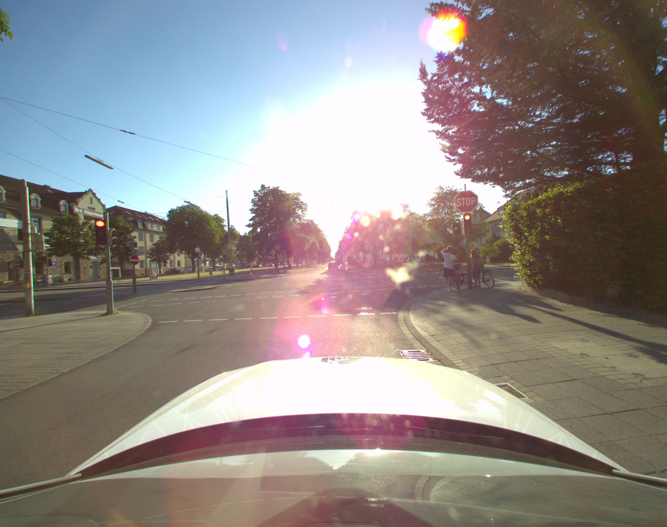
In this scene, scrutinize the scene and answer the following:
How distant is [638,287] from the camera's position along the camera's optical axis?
16.1 feet

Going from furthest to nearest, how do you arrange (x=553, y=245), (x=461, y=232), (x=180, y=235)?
(x=180, y=235)
(x=461, y=232)
(x=553, y=245)

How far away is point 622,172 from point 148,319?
1186 centimetres

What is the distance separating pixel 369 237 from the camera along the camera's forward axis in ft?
123

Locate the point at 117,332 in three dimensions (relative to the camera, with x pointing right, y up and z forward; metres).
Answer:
(-5.17, -1.63, 5.85)

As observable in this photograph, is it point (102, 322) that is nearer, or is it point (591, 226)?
point (591, 226)

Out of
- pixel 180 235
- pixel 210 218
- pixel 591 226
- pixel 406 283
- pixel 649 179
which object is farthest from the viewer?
pixel 210 218

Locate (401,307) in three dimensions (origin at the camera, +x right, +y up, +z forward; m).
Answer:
(2.03, -1.45, 8.03)

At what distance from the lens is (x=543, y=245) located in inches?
273

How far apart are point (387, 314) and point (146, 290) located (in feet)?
56.5

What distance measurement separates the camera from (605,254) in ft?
17.7

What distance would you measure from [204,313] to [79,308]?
729cm

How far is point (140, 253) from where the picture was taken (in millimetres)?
15553

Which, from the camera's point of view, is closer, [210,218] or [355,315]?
[355,315]

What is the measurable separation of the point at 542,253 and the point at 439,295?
347 cm

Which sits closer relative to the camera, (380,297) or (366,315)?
(366,315)

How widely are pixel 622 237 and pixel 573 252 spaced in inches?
41.4

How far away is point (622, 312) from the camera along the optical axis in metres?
5.12

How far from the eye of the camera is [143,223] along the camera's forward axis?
62407mm

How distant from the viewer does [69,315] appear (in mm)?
8539

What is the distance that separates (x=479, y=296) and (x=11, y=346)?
38.0 ft

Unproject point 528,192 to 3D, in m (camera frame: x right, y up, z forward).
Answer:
(8.31, 3.00, 10.90)

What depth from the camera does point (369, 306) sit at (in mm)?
8240
